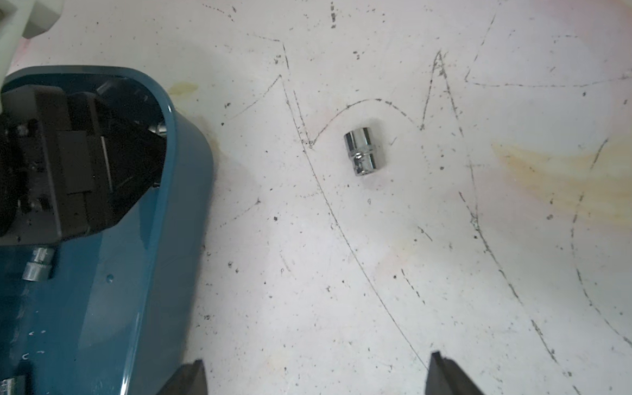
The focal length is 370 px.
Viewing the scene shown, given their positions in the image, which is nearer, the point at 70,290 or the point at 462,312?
the point at 462,312

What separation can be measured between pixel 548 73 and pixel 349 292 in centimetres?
17.0

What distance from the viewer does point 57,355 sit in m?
0.268

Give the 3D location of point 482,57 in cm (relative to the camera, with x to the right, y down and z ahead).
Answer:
(10.4, -8.2, 22.5)

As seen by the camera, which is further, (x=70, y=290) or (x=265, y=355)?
(x=70, y=290)

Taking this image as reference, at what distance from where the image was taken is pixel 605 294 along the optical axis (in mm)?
194

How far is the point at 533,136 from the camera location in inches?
8.35

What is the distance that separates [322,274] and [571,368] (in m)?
0.137

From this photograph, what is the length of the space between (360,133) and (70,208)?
0.511ft

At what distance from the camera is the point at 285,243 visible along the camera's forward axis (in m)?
0.240

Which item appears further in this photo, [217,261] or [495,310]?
[217,261]

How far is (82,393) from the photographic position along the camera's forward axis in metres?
0.259

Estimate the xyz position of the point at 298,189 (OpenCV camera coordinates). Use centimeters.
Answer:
(-1.1, -0.6, 24.3)

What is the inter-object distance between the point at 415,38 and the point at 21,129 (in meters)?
0.226

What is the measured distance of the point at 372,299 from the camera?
0.728 ft

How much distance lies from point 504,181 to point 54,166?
0.767ft

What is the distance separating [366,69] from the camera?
24.4cm

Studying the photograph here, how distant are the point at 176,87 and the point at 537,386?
295 mm

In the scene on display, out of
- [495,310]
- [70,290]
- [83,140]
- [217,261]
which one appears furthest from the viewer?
[70,290]

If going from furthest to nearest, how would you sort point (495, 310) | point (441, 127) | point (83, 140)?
1. point (441, 127)
2. point (495, 310)
3. point (83, 140)

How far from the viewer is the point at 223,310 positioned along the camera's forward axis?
0.244 meters

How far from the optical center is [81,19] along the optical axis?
1.043ft

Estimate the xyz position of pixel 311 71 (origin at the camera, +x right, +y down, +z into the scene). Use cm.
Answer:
(-0.3, -8.3, 25.3)
